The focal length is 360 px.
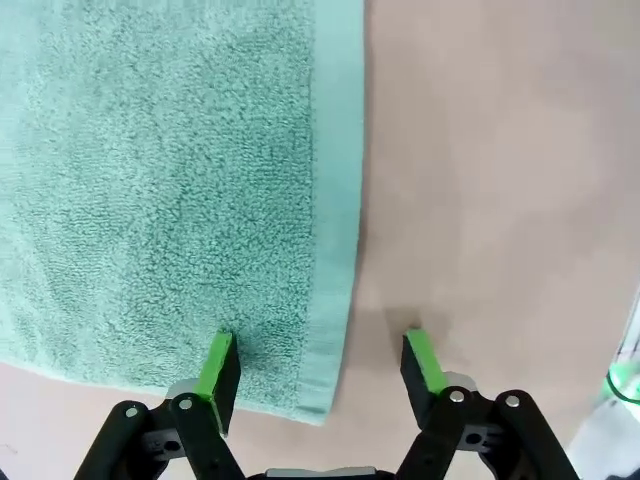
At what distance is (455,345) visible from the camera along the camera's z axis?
14.7 centimetres

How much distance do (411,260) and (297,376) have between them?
0.073 m

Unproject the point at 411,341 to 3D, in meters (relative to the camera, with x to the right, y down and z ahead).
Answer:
(0.035, 0.035, 0.129)

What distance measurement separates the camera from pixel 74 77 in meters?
0.116

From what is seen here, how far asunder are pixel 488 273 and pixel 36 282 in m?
0.219

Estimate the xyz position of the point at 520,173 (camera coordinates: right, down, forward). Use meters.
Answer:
(0.076, -0.028, 0.121)

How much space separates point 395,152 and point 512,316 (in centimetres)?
8.8

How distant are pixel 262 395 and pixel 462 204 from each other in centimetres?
12.3

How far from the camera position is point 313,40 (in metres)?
0.110

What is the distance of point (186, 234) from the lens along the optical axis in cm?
13.6

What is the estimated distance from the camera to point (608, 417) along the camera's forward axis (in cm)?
29.1

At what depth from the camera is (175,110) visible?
120 millimetres

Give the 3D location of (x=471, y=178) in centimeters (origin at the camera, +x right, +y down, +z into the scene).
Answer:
(5.6, -2.5, 12.3)

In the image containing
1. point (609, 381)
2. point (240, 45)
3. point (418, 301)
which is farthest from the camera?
point (609, 381)

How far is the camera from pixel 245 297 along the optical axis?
14.3 centimetres

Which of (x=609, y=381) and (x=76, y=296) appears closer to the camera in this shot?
(x=76, y=296)

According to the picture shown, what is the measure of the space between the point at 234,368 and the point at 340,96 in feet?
0.362

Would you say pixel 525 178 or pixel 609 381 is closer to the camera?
pixel 525 178

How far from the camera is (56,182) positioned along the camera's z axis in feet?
0.433

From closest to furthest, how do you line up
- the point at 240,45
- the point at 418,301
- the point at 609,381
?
the point at 240,45 < the point at 418,301 < the point at 609,381

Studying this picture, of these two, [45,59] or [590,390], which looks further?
[590,390]

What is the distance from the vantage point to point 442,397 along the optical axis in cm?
9.7

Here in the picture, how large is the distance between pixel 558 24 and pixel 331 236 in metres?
0.125
